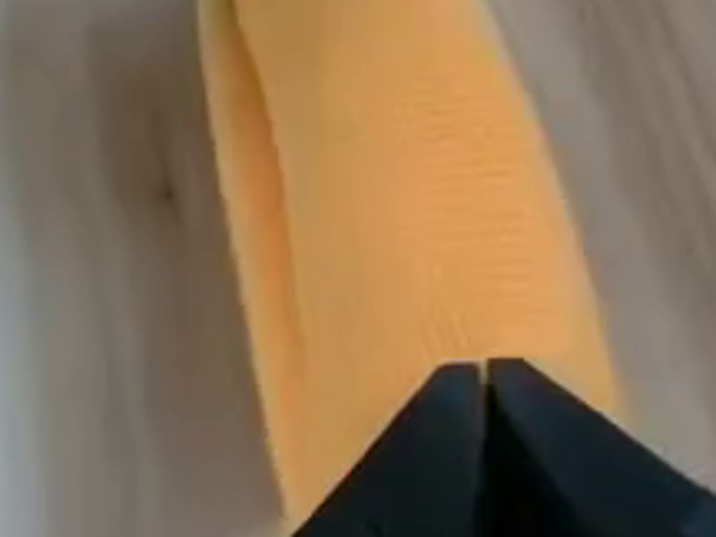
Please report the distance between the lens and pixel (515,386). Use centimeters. Roughly 10 cm.
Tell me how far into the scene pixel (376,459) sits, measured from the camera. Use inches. I'd estimate 3 in.
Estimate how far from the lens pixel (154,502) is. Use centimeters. Looks like 16 cm.
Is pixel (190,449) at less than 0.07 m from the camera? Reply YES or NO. NO
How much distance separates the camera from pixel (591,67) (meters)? It's 0.19 m away.
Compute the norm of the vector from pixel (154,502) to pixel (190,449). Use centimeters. Approximately 1 cm.
